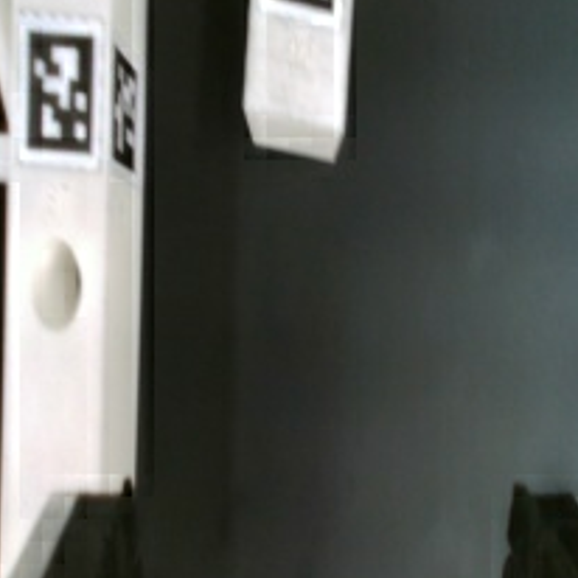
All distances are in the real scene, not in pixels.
Going straight from the point at column 225, row 352 to the point at column 433, row 183 covers 8 centimetres.
The point at column 186, row 284 lies at roughly 16 centimetres from the camera.
The picture puts the point at column 225, row 352 at a depth of 16 centimetres.
From the point at column 186, row 284 to the point at column 161, row 360 it is 2 centimetres.
distance from the point at column 203, row 514 to the point at column 279, row 503 is roughly 3 centimetres
Seen from the camera, the point at column 203, row 514 lies at a depth of 16 centimetres.
In this image, the depth of the point at column 242, row 68 is roughly 16 centimetres.
